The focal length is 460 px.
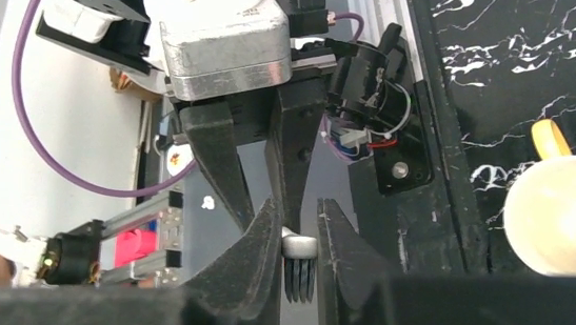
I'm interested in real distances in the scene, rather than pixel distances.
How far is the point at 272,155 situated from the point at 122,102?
8.253 feet

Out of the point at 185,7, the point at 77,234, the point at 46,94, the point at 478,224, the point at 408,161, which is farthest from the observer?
the point at 46,94

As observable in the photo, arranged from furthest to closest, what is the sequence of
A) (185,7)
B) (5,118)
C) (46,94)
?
(46,94)
(5,118)
(185,7)

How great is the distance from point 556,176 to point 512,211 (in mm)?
37

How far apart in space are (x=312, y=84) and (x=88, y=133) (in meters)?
2.465

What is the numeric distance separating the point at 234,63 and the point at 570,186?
0.255 m

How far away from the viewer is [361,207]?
560 millimetres

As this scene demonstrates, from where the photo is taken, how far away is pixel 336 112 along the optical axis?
0.465 metres

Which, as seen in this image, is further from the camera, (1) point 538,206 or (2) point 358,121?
(2) point 358,121

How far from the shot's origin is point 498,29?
0.483 m

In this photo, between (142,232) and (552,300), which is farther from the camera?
(142,232)

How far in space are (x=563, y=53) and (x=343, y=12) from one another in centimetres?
32.4

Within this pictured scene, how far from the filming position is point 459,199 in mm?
477

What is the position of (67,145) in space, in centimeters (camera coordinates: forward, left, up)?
(236.4, 111.6, 8.8)

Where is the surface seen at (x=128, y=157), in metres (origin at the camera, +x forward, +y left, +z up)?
(2.548, 0.869, 0.031)

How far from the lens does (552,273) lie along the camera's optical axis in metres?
0.286

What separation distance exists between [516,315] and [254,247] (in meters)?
0.071

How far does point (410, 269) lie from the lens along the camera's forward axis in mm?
497

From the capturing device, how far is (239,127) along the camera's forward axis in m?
0.231

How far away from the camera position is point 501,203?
441mm

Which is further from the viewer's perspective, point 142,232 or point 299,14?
point 142,232

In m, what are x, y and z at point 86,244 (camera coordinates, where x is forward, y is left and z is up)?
(0.997, 0.427, -0.174)

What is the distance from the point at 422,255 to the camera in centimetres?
49.2
